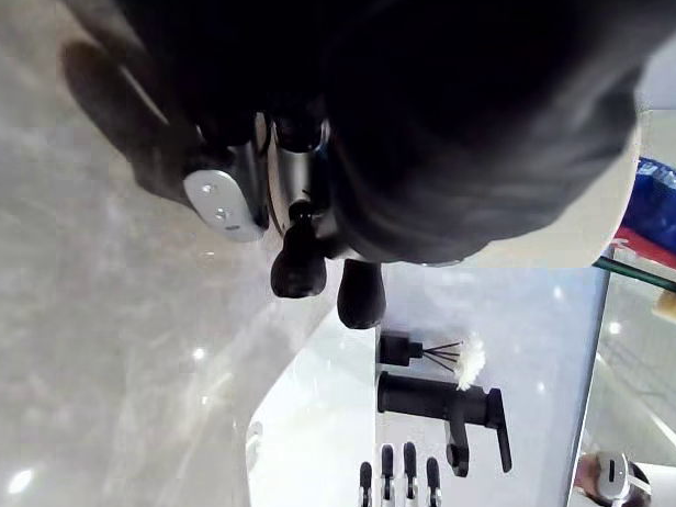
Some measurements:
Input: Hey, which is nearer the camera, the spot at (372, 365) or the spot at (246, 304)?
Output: the spot at (246, 304)
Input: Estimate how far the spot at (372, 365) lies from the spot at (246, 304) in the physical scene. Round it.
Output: 0.34 m
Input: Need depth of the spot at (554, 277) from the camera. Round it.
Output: 0.42 m
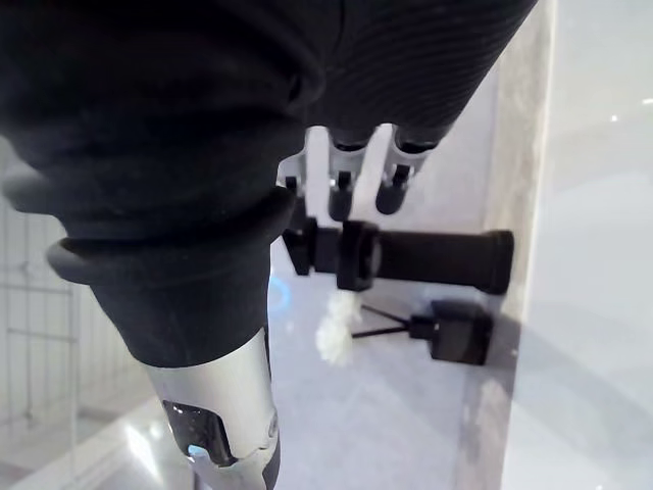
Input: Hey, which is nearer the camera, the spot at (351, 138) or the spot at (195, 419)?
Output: the spot at (195, 419)
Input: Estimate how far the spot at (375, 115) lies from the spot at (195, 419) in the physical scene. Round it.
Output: 0.09 m
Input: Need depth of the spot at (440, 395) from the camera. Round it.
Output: 0.31 m
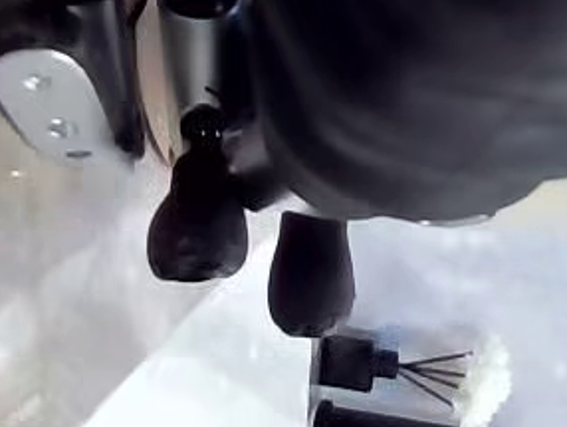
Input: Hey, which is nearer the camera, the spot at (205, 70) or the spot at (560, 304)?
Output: the spot at (205, 70)
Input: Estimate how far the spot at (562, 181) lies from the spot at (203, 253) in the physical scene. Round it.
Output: 0.06 m
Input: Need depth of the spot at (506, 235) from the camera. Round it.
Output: 0.44 m
